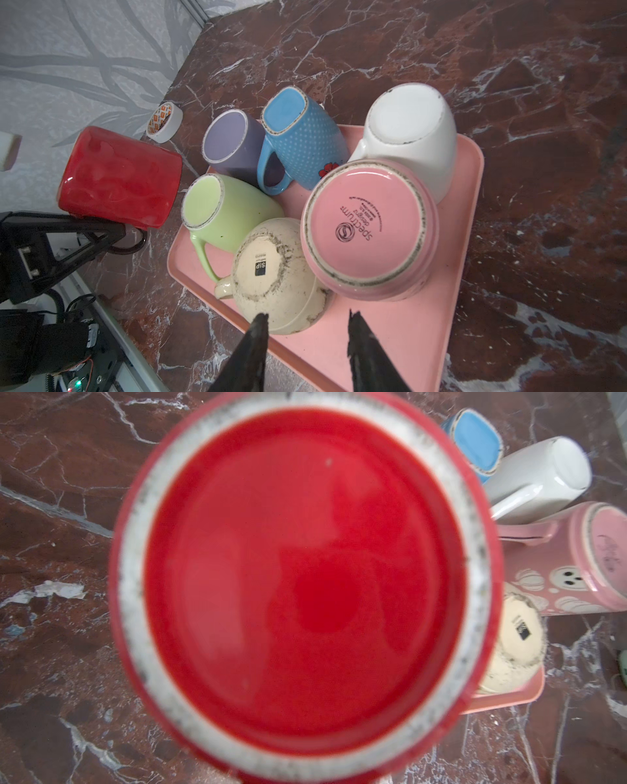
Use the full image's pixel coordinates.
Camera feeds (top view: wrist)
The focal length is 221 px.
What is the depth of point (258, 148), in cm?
27.6
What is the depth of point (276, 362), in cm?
24.3
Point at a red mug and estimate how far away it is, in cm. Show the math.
Pixel: (118, 177)
Edge pixels: (108, 218), (134, 140)
Span in pixels = √((134 − 108)² + (218 − 140)²) = 82 px
True span ≈ 8.0 cm
Distance = focal length × true span / span in pixels = 221 × 8.0 / 82 = 21.6 cm
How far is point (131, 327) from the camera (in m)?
0.357
